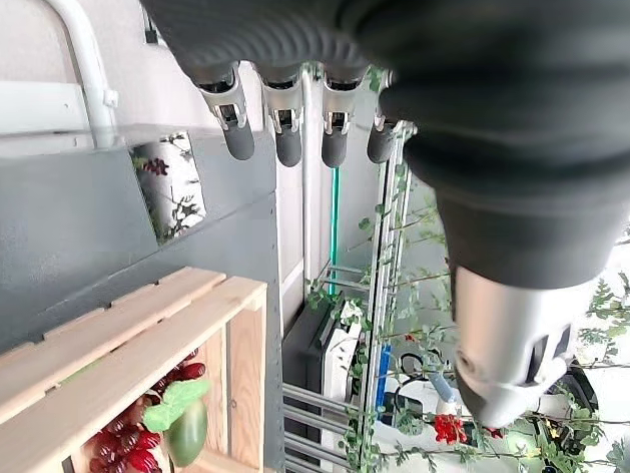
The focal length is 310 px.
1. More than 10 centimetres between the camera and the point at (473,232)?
no
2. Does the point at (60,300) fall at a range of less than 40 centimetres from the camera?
yes
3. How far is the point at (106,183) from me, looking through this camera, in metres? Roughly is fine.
approximately 0.32 metres
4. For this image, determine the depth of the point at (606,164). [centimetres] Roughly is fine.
approximately 5 centimetres
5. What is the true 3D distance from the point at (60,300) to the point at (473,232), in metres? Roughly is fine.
approximately 0.35 metres
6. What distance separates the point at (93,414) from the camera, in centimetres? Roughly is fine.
approximately 22 centimetres
